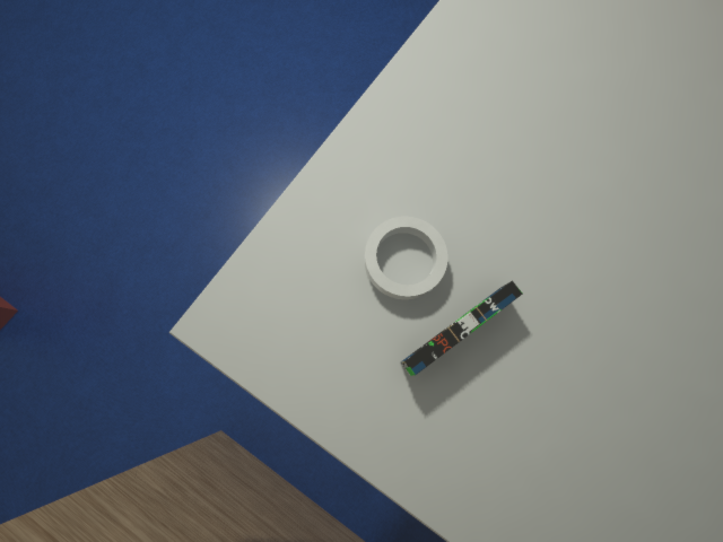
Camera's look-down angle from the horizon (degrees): 76
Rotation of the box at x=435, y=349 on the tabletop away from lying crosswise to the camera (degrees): 36
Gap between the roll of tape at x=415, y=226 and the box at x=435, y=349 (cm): 4.9
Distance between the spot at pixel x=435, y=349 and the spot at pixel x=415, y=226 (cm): 15.8
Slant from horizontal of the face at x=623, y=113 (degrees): 0
